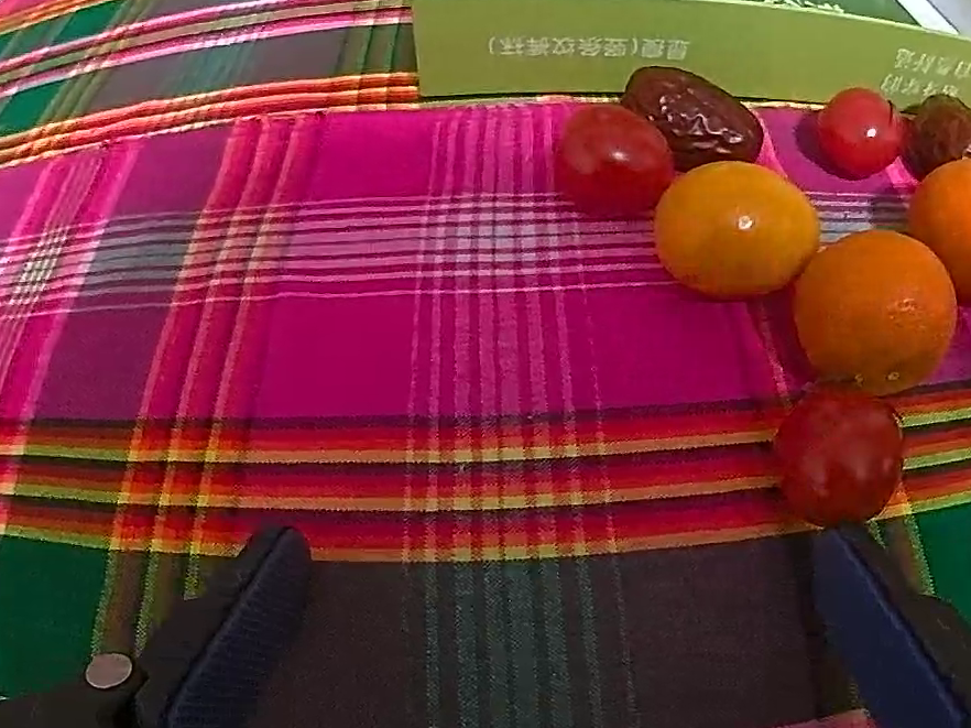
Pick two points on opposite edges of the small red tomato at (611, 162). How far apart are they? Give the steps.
Real span ~ 2.8 cm
Edges: (582, 210), (640, 117)
Span in pixels = sqrt((640 - 582)**2 + (210 - 117)**2) = 110 px
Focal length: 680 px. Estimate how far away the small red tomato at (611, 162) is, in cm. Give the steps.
Depth = focal length * real span / span in pixels = 680 * 2.8 / 110 = 17.3 cm
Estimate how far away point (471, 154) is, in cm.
18.5
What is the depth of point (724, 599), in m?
0.12
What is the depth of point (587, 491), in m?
0.13
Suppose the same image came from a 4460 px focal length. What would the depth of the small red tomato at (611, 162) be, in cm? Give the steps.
Depth = focal length * real span / span in pixels = 4460 * 2.8 / 110 = 113.5 cm
